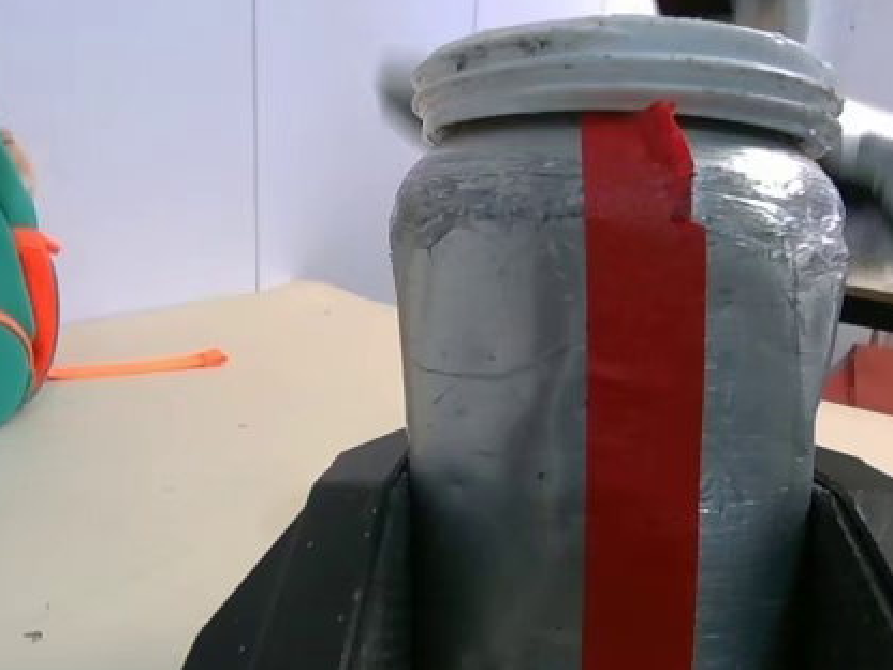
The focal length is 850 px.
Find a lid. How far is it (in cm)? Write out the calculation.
Position in the image: (741, 76)
Endpoints: (415, 74), (833, 88)
Span in pixels = sqrt((833 - 415)^2 + (88 - 74)^2) = 418 px
True span: about 3.8 cm
Distance from the camera = focal length * true span / span in pixels = 850 * 3.8 / 418 = 7.7 cm
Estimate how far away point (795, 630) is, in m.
0.079
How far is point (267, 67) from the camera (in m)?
0.822
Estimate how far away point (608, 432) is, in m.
0.070
